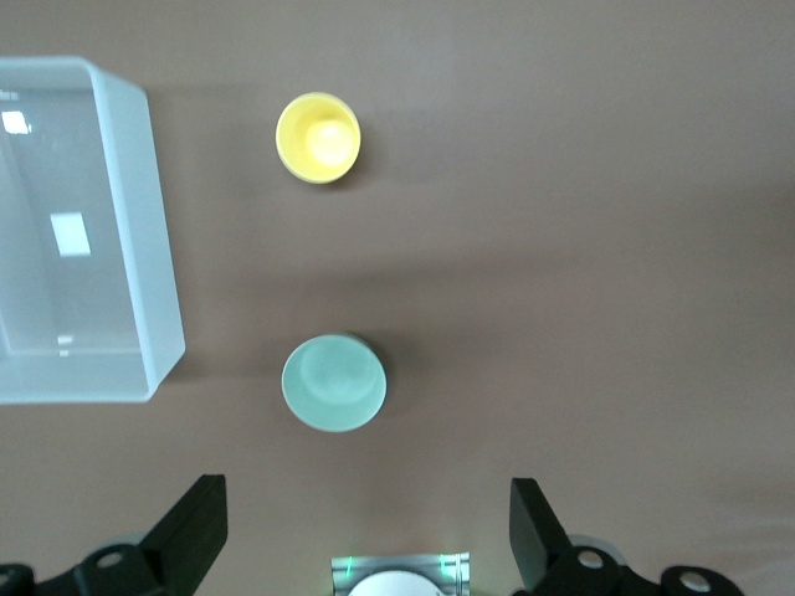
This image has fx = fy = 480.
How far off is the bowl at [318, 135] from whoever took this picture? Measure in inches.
20.3 inches
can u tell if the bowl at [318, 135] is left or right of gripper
Left
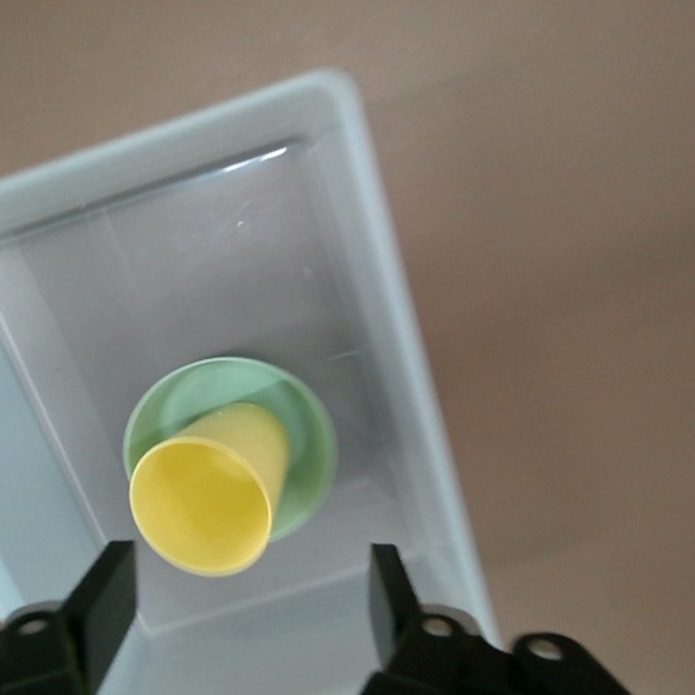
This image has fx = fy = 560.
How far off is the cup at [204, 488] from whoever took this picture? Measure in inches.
11.7 inches
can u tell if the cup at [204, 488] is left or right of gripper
Left
